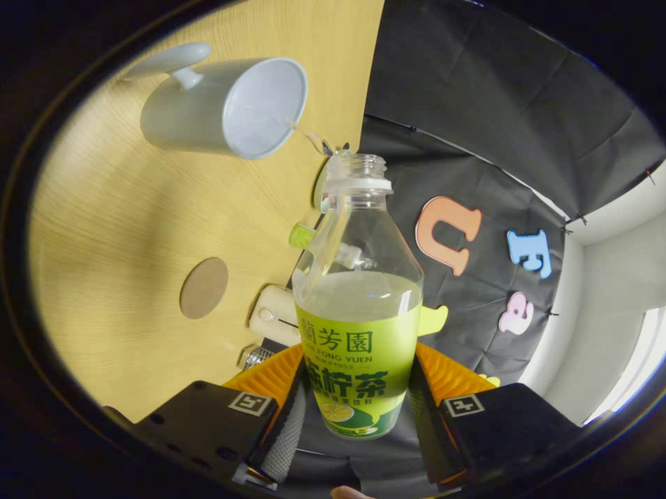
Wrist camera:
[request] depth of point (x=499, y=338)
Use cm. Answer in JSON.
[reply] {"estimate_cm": 78.1}
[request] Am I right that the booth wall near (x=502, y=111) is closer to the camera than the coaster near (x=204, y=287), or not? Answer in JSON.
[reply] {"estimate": false}
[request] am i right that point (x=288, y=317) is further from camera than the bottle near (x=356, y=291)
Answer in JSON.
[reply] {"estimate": true}
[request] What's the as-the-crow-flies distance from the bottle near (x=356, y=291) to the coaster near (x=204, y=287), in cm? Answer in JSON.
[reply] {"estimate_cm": 32.2}
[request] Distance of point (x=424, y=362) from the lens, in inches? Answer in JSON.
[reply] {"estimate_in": 3.9}
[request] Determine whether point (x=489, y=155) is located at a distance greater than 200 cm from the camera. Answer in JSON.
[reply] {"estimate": false}
